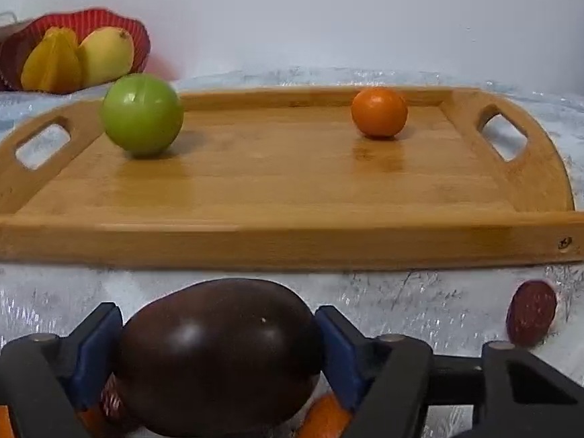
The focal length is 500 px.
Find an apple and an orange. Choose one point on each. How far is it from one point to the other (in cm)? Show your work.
Apple: pixel (143, 107), depth ≈ 34.5 cm
Orange: pixel (378, 110), depth ≈ 34.6 cm
Offset in the image plane ≈ 16.8 cm
Depth offset = 34.6 − 34.5 = 0.1 cm
Total distance = √(offset in the image plane² + depth offset²) = √(16.8² + 0.1²) = 16.8 cm
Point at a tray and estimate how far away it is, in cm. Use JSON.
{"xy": [270, 180], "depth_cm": 31.4}
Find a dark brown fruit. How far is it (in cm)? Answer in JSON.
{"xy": [222, 356], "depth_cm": 11.4}
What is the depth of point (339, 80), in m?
0.612
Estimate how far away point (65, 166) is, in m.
0.374
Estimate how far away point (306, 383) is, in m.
0.122
